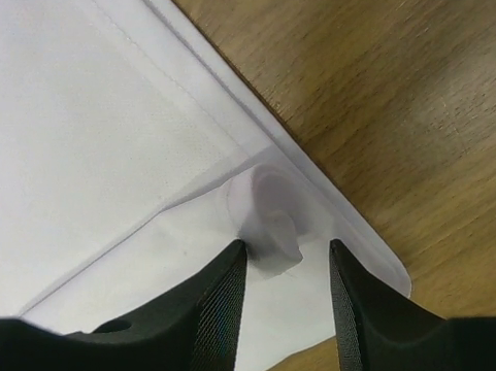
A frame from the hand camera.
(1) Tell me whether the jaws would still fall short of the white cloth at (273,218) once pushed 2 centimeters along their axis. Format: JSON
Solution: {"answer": false}
